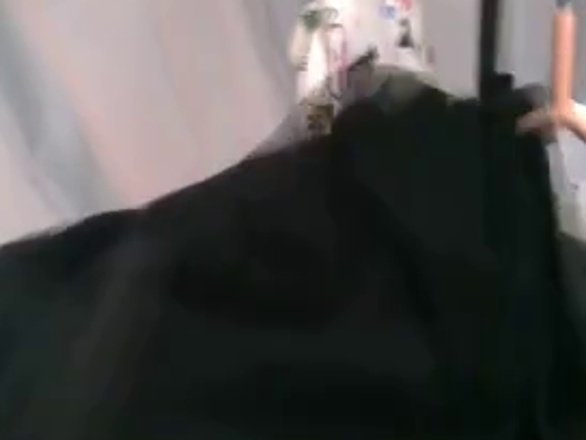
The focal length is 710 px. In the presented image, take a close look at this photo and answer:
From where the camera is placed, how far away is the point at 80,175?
4.413 ft

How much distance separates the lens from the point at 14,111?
123.4 cm

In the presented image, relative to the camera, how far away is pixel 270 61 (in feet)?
4.650

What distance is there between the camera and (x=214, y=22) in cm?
133.8

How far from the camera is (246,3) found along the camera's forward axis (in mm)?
1342

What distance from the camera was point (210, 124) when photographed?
1449 mm

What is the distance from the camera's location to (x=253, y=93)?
4.759 ft

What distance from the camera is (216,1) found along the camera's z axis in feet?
4.326

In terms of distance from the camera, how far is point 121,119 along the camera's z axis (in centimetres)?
135.4
